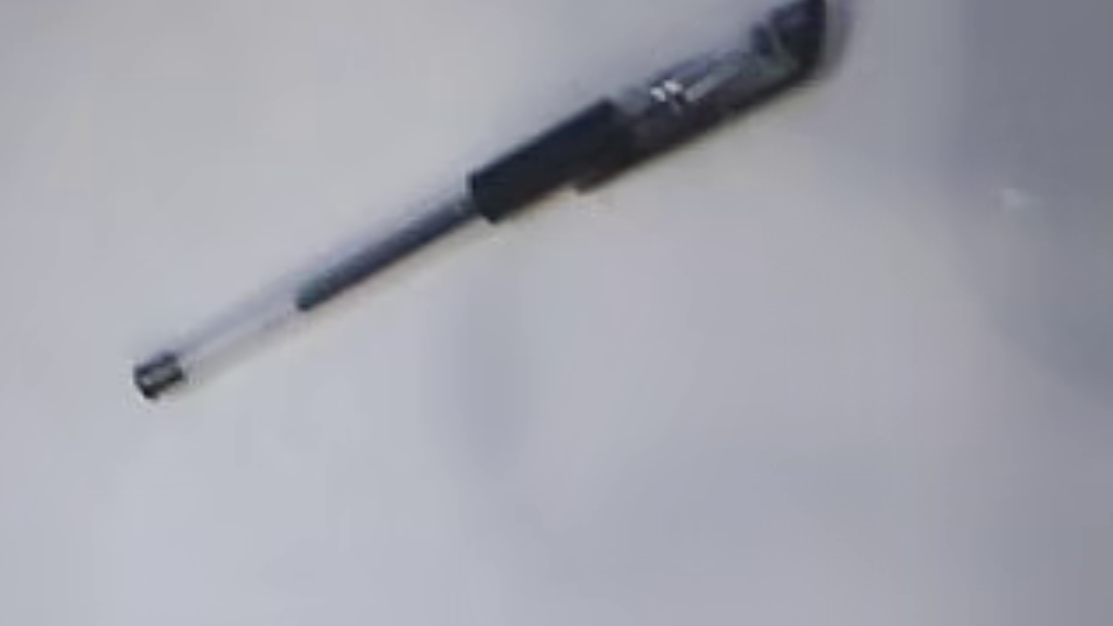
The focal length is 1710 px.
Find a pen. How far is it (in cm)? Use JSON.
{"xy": [691, 99], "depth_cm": 29.2}
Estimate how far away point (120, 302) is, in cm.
35.9
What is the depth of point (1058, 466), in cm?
27.6
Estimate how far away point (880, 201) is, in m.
0.286
